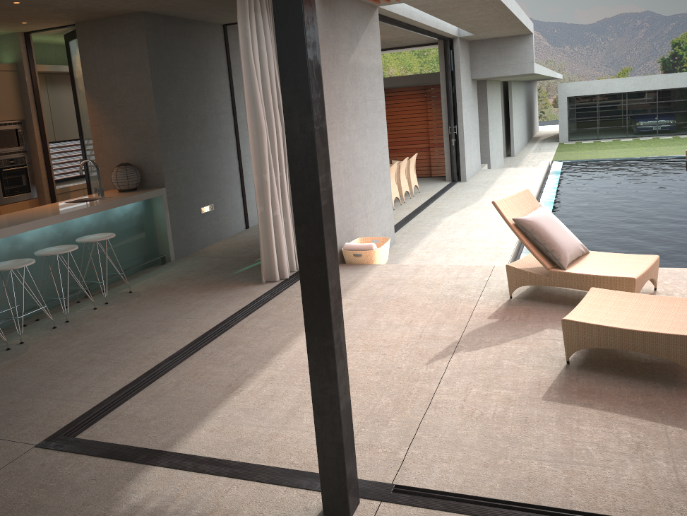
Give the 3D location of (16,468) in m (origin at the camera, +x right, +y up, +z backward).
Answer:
(-1.69, -1.08, -3.32)

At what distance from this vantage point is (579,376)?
150 inches

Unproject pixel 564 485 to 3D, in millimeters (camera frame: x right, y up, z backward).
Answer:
(968, -990, -2834)

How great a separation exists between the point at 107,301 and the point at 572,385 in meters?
4.41

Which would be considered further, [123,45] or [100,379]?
[123,45]

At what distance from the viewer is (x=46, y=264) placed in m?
6.04

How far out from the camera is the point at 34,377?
4.48 metres

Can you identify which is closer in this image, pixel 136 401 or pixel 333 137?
pixel 136 401

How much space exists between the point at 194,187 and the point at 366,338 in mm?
4199

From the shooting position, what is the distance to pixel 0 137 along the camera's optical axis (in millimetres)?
7624

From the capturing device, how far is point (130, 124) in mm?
7390

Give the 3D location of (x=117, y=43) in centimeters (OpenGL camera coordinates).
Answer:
(-267, 253, -717)

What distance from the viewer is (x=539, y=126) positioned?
138 feet

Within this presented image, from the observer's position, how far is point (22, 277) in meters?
5.38

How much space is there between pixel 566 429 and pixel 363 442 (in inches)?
40.9

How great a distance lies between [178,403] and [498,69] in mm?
13099

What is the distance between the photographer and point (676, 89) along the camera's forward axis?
89.6 feet

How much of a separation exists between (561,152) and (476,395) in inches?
917

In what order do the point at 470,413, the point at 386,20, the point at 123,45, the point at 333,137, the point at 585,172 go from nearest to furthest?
the point at 470,413 < the point at 333,137 < the point at 123,45 < the point at 386,20 < the point at 585,172

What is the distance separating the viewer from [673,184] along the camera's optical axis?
463 inches

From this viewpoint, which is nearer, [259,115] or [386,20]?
[259,115]

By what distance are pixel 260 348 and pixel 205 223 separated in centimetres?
393

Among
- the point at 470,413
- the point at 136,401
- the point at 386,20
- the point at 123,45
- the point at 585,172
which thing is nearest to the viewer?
the point at 470,413
